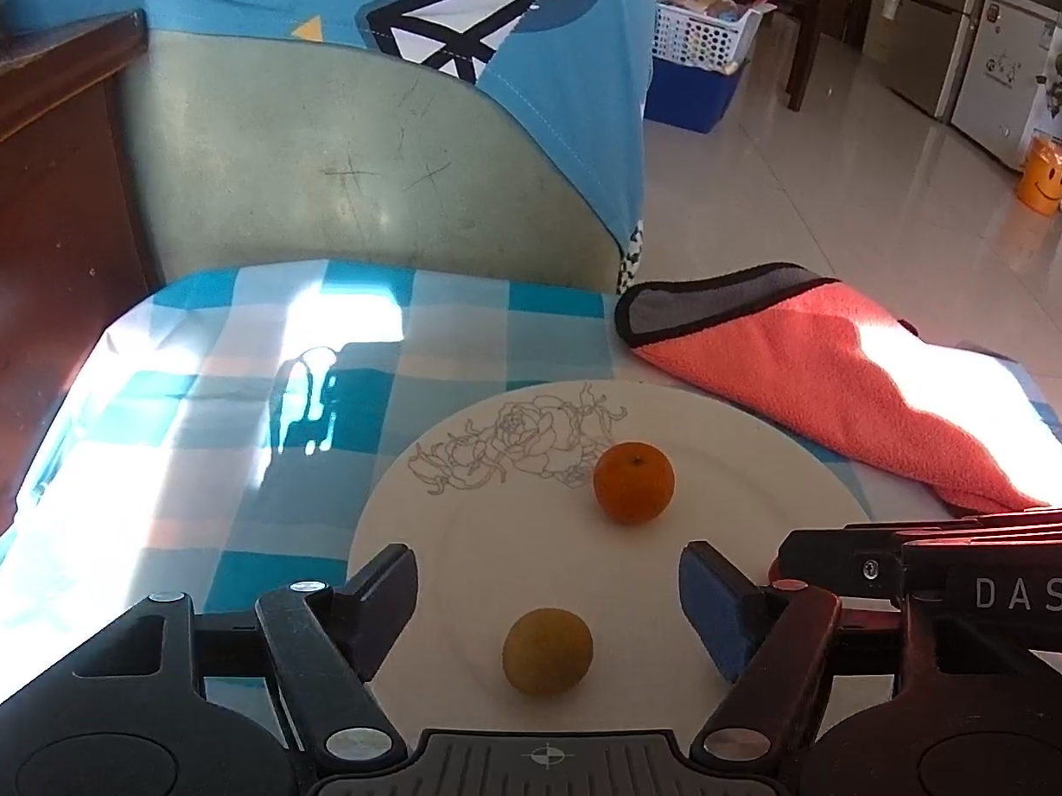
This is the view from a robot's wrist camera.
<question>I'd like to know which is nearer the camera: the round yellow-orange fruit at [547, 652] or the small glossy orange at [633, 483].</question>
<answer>Looks like the round yellow-orange fruit.</answer>
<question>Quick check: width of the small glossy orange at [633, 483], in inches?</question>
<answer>Looks like 1.3 inches.</answer>
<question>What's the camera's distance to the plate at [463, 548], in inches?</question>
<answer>9.2 inches.</answer>
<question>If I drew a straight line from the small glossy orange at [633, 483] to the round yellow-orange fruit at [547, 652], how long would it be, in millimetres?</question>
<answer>Just about 78 millimetres.</answer>
